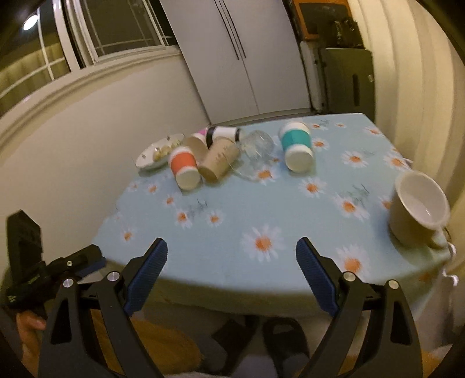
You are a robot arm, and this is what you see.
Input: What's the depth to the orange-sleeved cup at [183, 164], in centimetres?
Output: 38.5 cm
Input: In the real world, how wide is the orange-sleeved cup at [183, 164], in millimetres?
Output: 57 mm
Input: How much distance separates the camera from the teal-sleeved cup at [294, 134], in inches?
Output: 12.6 in
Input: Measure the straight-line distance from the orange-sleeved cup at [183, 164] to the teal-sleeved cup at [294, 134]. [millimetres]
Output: 244 mm
